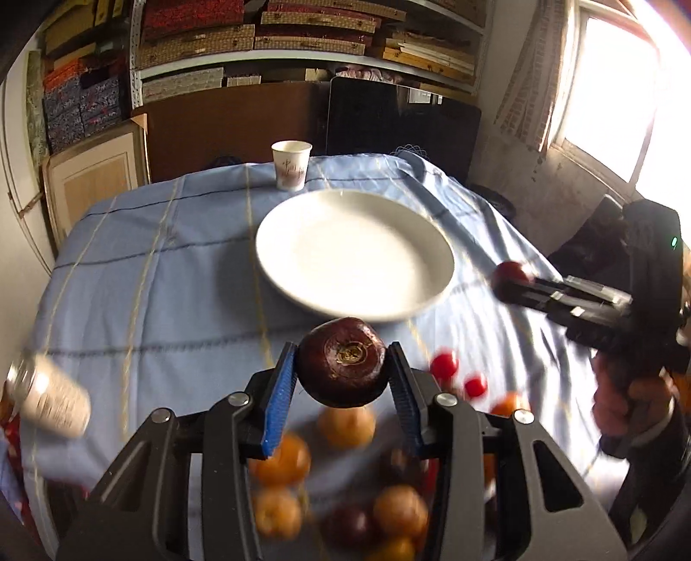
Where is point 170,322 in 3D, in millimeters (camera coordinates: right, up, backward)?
(-188, -41, -248)

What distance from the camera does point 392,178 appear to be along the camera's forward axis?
0.574 metres

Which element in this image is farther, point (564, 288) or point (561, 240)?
point (561, 240)

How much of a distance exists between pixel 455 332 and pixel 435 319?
0.029 m

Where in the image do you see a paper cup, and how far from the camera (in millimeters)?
(291, 165), 429 millimeters

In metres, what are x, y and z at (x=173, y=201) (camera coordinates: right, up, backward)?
(-0.321, 0.160, -0.417)

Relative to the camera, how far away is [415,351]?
0.267m

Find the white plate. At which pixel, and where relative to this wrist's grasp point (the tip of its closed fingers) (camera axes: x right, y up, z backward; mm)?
(302, 241), offset (-54, 94, -226)

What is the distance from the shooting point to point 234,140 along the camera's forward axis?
1037mm

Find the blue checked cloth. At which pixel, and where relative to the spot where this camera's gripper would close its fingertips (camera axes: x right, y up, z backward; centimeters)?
[151,281], offset (-24.6, 4.0, -15.0)

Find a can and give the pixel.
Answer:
(49,395)

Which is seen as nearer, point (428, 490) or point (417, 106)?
point (428, 490)

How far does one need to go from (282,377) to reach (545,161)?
166.3 cm

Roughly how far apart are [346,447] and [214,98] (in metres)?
1.312

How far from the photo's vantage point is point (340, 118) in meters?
1.075

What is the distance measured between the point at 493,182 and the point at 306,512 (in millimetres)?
1819

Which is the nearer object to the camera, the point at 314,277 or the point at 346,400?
the point at 346,400

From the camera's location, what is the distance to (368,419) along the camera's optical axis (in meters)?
0.185

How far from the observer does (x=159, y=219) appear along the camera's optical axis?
0.374 metres

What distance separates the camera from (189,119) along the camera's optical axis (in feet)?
2.880

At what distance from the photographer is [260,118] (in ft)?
3.313
